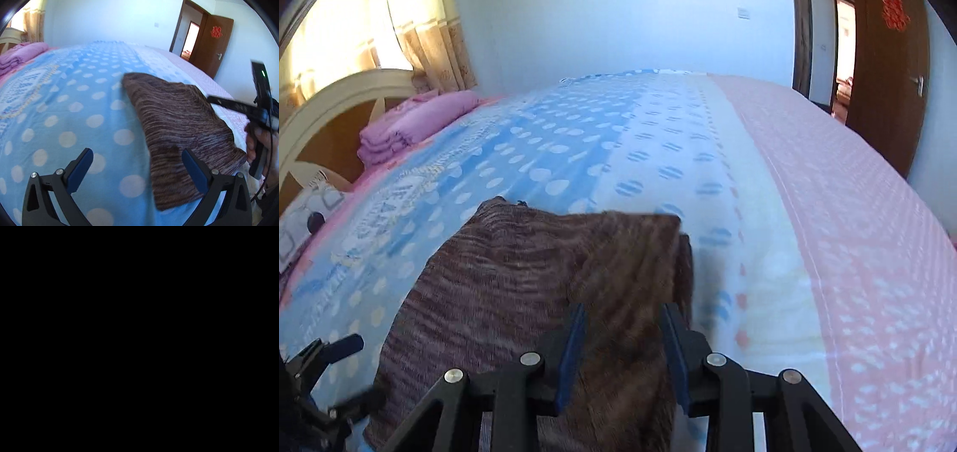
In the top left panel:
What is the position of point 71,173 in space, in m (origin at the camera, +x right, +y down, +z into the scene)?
(-0.049, 0.042, 0.062)

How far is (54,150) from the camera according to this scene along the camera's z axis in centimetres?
11.1

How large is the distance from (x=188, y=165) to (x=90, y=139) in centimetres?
12.8

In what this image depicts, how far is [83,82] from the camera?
0.24 metres

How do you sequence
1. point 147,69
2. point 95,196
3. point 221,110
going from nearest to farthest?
point 95,196 → point 221,110 → point 147,69

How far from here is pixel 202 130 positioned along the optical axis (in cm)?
17.0

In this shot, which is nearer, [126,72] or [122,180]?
[122,180]

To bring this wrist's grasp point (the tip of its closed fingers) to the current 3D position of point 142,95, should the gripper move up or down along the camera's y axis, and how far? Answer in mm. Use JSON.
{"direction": "up", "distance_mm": 76}

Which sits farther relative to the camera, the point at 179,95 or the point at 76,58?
the point at 76,58

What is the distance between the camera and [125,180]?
0.361 ft

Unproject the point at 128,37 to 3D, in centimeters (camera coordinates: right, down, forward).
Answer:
(-13.4, -150.1, 156.3)

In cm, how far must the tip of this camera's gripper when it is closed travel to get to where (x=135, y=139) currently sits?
2.5

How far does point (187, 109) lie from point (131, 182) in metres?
0.17

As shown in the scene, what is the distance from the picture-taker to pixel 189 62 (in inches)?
90.88

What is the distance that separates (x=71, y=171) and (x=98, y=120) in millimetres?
110

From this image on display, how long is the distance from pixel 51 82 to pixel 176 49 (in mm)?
4254

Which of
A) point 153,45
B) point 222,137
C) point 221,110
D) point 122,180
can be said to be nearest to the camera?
point 122,180

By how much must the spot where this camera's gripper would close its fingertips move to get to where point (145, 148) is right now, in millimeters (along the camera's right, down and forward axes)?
(14, 8, 19)

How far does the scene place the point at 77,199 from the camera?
0.253 ft

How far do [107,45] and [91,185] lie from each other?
3.009 feet

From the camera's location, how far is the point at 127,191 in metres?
0.10

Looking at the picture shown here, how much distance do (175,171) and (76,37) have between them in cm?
222.3

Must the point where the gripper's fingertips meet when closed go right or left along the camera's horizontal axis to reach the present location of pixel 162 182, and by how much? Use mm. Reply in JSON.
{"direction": "right", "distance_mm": 31}

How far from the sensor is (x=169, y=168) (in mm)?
116

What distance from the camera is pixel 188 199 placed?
0.09 metres

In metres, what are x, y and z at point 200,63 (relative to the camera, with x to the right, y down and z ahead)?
(1.534, -1.330, 1.964)

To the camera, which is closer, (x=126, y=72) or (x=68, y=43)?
(x=126, y=72)
